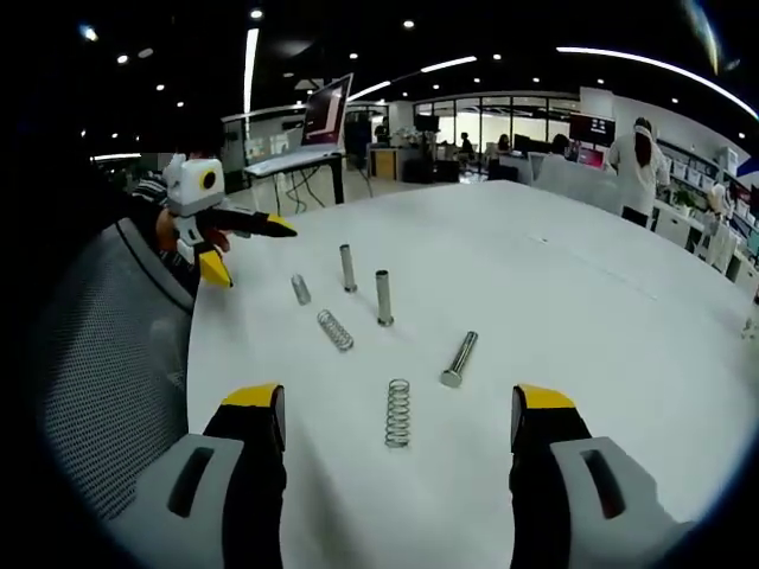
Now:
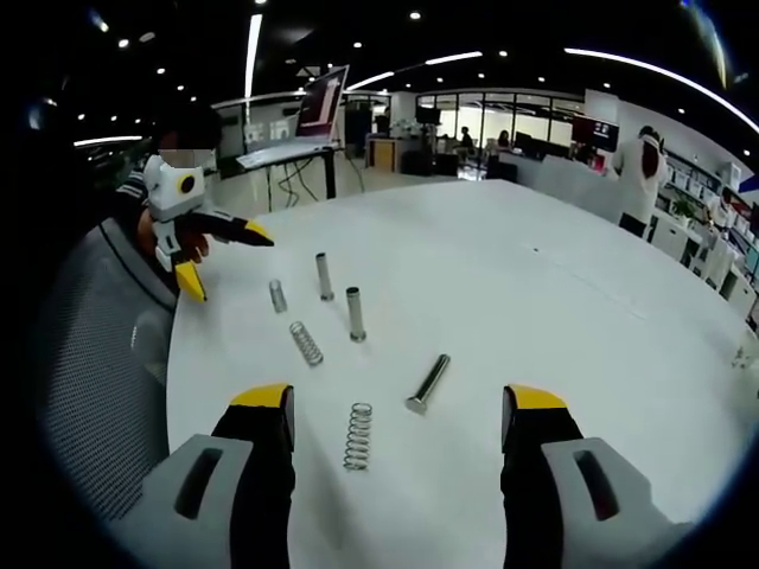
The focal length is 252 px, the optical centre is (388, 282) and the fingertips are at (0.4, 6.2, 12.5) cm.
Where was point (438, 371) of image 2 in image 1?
[468, 346]
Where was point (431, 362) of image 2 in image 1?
[460, 338]
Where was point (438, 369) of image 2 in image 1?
[467, 345]
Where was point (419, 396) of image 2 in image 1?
[454, 369]
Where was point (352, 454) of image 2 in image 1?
[393, 431]
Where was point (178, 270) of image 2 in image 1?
[202, 259]
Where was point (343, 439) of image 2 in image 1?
[382, 416]
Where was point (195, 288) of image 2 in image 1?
[221, 275]
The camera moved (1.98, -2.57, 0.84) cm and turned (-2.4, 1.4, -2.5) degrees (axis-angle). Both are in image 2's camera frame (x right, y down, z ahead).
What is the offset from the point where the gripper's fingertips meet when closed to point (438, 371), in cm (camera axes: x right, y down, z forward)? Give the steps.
Same point in image 1: (468, 346)
Lens distortion: small
Corrected for the turn = (468, 346) rotated by (2.4, -1.4, 2.5) degrees = (458, 338)
Shift in y = 338 - 371 = -33 px
Pixels from centre = 338 - 282 = 56 px
Depth = (focal length × move down - pixels from centre × move ahead) / shift = (252 × (-2.57) - 56 × 0.84) / (-33) = (-647.64 - 47.04) / (-33) = -694.68 / (-33) = 21.1 cm
Right of the camera ≈ 4.5 cm
Down from the camera ≈ 7.9 cm
Offset = (right, down, depth) - fingertips = (4.5, 7.9, 21.1) - (0.4, 6.2, 12.5) = (4.1, 1.7, 8.6) cm
If I closed now, would that point be between the fingertips? no
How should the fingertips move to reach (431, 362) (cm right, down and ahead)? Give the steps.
Same point in image 1: (460, 338)
Lens distortion: small
Corrected for the turn = (460, 338) rotated by (2.4, -1.4, 2.5) degrees = (451, 330)
Shift in y = 330 - 362 = -32 px
Pixels from centre = 330 - 282 = 48 px
Depth = (focal length × move down - pixels from centre × move ahead) / shift = (252 × (-2.57) - 48 × 0.84) / (-32) = (-647.64 - 40.32) / (-32) = -687.96 / (-32) = 21.5 cm
Right of the camera ≈ 3.8 cm
Down from the camera ≈ 7.2 cm
Offset = (right, down, depth) - fingertips = (3.8, 7.2, 21.5) - (0.4, 6.2, 12.5) = (3.4, 1.0, 9.0) cm
If I closed now, would that point be between the fingertips? no
